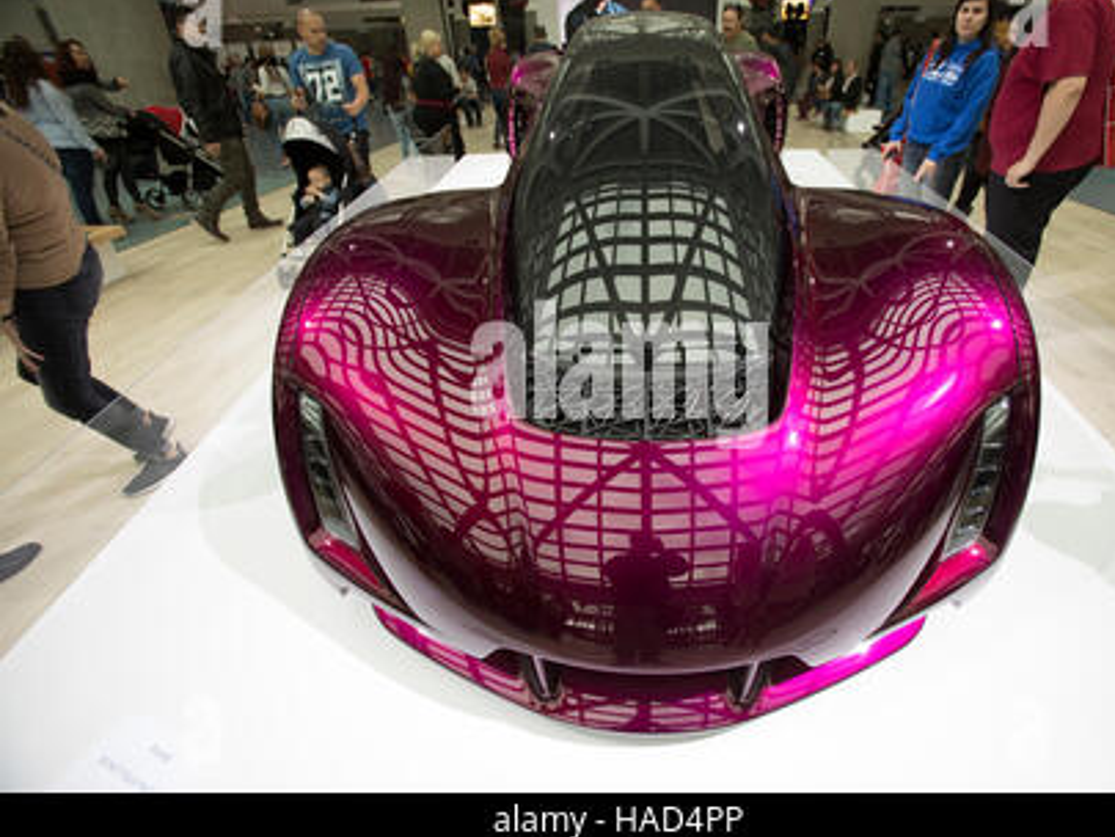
> Camera distance of the purple sports car at (656, 400)?
About 1.52 m
> I'm about to grab the purple sports car at (656, 400). How wide is it?
About 1.68 m
